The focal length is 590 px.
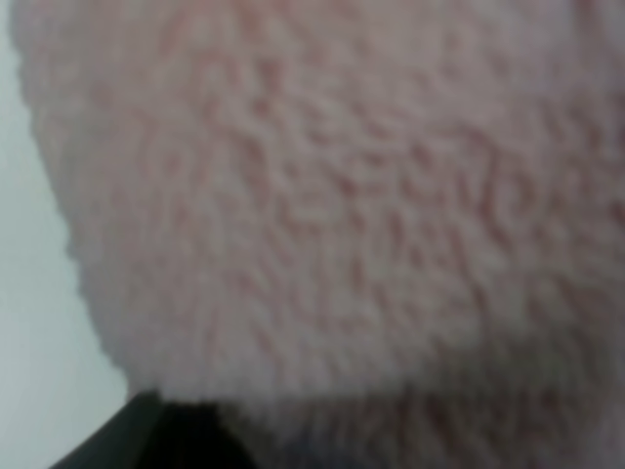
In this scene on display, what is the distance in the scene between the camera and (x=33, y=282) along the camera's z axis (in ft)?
0.616

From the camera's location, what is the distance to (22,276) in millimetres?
187

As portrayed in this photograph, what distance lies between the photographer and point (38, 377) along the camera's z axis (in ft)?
0.660

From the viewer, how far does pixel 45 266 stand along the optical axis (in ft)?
0.608

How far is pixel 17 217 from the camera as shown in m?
0.179
